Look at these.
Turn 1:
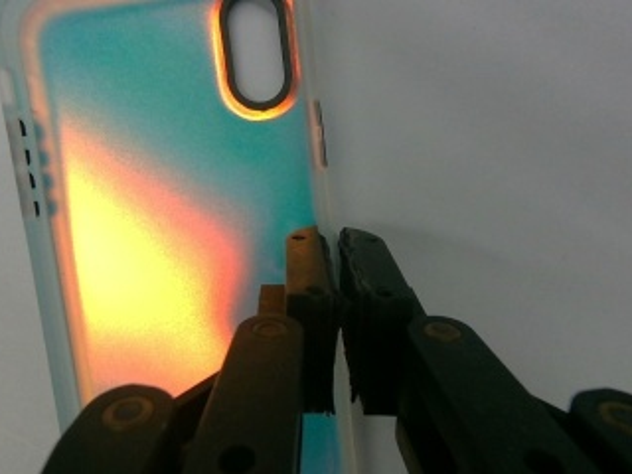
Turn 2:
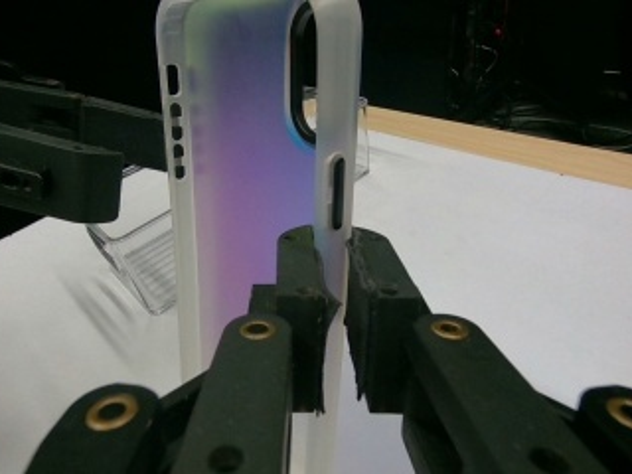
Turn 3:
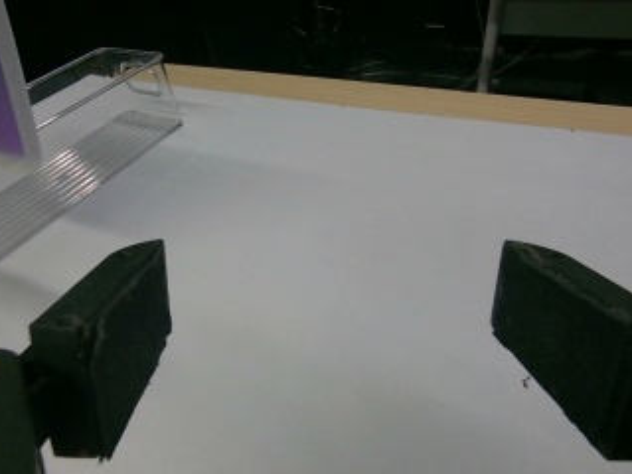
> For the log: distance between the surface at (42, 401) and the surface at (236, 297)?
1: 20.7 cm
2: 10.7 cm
1: 20.7 cm
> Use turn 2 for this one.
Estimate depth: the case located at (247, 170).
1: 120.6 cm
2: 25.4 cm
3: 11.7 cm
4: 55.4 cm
3: 11.7 cm
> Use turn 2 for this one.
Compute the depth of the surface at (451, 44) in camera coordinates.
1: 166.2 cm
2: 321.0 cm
1: 166.2 cm
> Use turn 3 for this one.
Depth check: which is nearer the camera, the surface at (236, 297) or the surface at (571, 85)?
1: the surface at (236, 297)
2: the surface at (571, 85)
1: the surface at (236, 297)
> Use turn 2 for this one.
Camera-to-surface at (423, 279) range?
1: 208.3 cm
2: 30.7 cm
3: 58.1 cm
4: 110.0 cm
2: 30.7 cm
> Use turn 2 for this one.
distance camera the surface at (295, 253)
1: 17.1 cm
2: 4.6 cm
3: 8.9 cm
3: 8.9 cm
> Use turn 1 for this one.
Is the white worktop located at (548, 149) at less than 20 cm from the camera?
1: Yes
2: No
1: Yes
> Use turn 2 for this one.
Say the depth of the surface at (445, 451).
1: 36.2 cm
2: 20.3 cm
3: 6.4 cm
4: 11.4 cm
3: 6.4 cm
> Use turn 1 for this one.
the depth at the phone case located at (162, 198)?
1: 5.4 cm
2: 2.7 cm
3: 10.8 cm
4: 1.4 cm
3: 10.8 cm
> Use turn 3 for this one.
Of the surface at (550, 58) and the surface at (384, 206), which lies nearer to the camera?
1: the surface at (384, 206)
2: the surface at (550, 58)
1: the surface at (384, 206)
